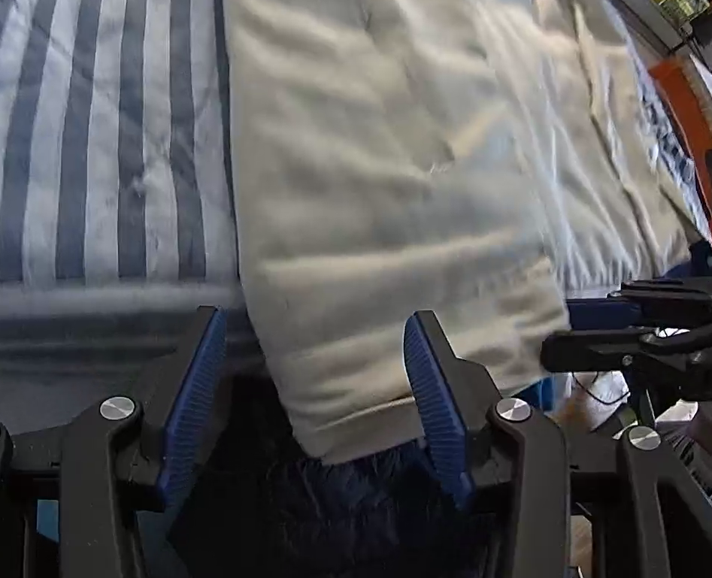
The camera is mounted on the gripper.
**Question:** Check whether the distance from the camera to the surface at (246, 287) is below 10cm. Write 1 for yes and 0 for no.
**Answer:** 0

**Question:** More than 7cm between the camera and the surface at (663, 367)? Write 1 for yes and 0 for no.
**Answer:** 1

**Question:** Compute the depth of the surface at (365, 516) in camera coordinates. I need it in cm.
**Answer:** 43.8cm.

**Question:** Estimate the camera's range to the surface at (340, 494). I need it in cm.
**Answer:** Somewhere near 43.5cm.

